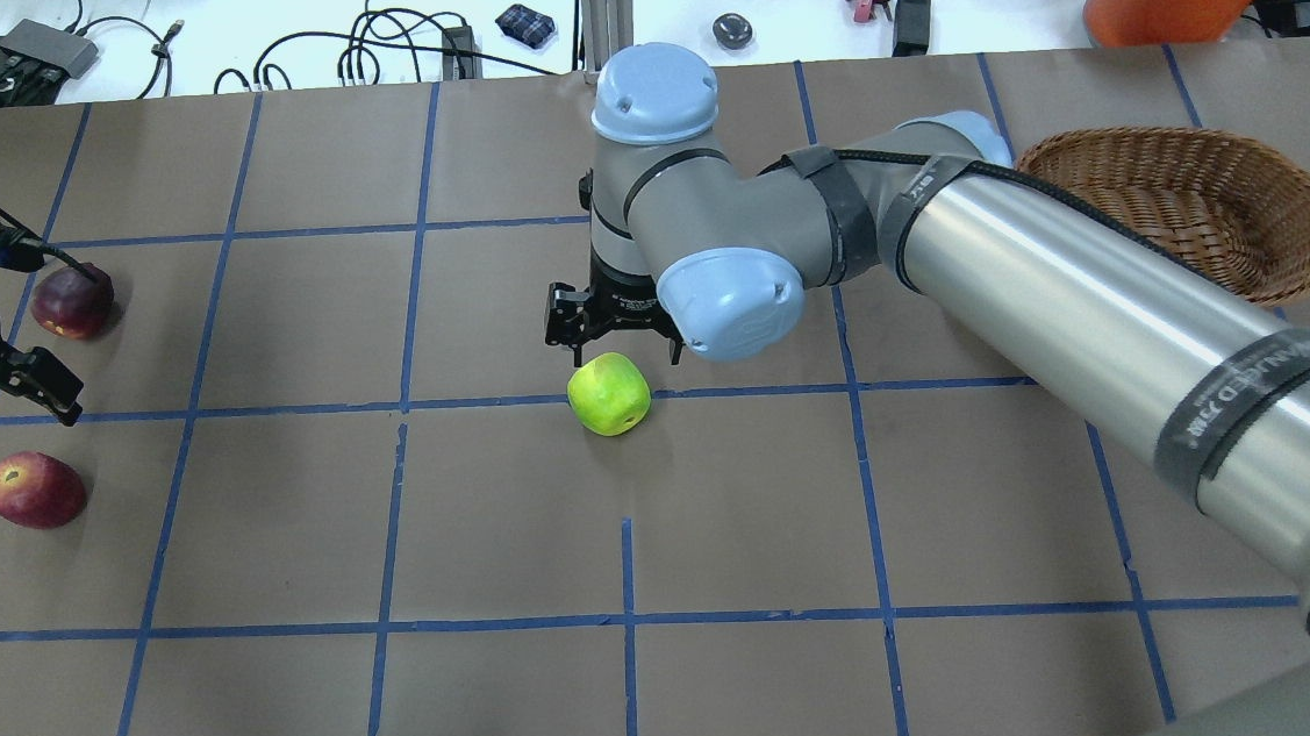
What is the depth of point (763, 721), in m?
0.742
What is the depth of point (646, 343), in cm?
90.8
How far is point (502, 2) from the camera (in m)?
1.261
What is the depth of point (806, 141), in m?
1.012
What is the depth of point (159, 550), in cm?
84.1
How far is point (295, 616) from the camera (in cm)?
80.3
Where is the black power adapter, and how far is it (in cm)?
(913, 11), 117.9 cm
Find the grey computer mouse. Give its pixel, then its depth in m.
(732, 30), 1.195 m
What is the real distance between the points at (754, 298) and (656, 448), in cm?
43.0
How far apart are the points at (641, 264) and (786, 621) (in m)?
0.387
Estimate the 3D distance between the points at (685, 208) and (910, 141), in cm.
14.0
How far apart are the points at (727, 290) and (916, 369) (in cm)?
51.0
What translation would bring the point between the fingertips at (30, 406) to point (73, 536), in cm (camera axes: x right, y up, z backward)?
-1.6, -13.7, -8.7
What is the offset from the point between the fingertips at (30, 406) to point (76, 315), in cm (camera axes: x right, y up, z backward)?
-4.8, 10.2, -13.9
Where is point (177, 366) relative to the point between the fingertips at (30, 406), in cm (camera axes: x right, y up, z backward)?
4.9, 4.6, -16.9
